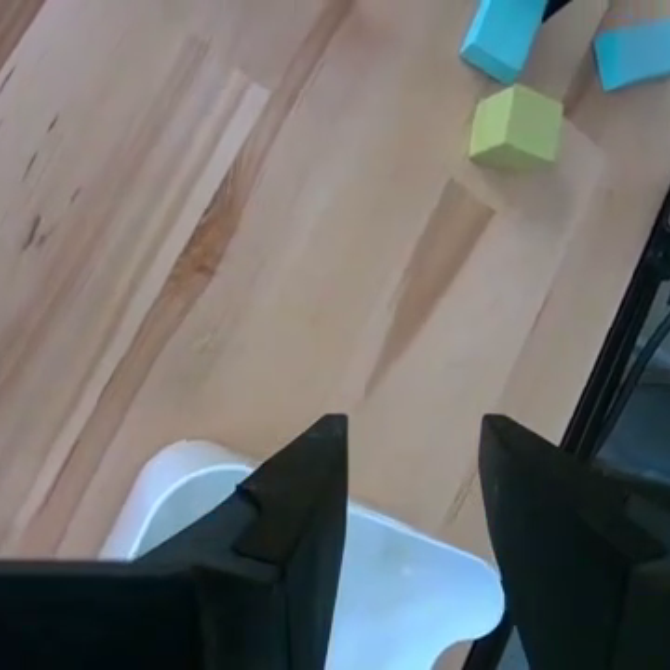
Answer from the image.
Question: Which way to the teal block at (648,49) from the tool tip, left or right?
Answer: right

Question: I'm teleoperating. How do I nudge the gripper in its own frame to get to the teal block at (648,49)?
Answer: Right: 14.5 cm, up: 9.4 cm and forward: 27.3 cm.

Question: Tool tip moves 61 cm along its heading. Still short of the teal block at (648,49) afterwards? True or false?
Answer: False.

